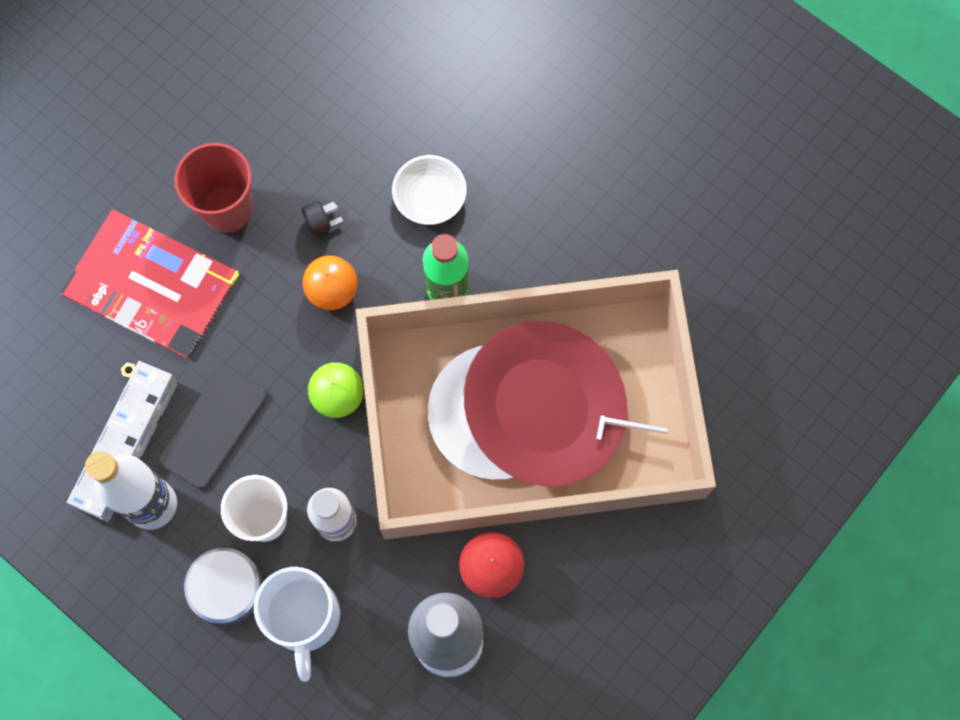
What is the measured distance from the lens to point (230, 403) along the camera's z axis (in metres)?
1.688

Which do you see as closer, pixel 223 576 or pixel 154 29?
pixel 223 576

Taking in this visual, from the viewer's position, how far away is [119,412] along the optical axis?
1.655 metres

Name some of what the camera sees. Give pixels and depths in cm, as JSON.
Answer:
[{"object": "box", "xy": [127, 429], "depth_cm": 165.0}, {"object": "bottle", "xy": [446, 268], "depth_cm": 161.7}]

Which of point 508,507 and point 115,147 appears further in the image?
point 115,147

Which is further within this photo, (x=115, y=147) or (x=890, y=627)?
(x=890, y=627)

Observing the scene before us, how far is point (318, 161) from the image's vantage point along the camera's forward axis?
1.781 metres

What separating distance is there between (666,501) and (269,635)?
0.480m

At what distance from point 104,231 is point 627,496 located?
72.0 cm

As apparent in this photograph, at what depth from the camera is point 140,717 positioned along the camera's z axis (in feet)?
7.730

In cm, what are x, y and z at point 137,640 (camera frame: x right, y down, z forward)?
(-39.3, 32.2, 162.1)

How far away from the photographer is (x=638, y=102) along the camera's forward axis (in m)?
1.802

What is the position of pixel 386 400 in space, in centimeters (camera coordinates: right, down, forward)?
(-11.2, 4.9, 169.4)

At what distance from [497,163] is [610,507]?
0.460m

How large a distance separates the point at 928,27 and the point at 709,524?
145.3 centimetres

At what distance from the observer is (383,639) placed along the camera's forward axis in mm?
1621

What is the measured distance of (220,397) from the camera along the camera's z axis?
1690 mm

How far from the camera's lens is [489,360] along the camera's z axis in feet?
5.422
